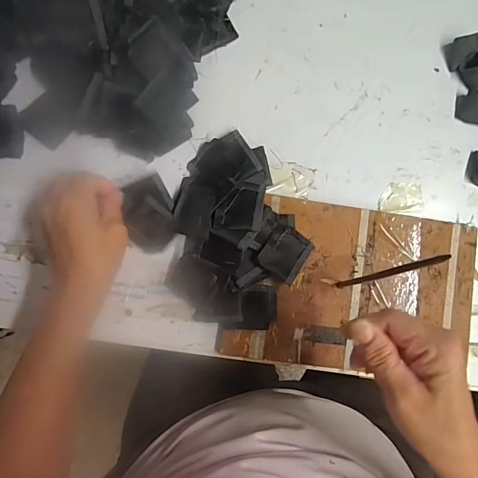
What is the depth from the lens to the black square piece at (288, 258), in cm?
40.0
